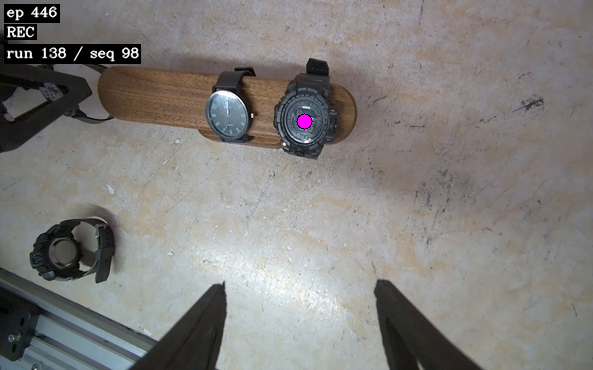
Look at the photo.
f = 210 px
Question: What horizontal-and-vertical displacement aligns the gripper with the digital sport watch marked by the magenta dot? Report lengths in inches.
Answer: 0.2 inches to the right and 2.1 inches up

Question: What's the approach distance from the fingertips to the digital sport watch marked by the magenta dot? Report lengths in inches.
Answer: 4.3 inches

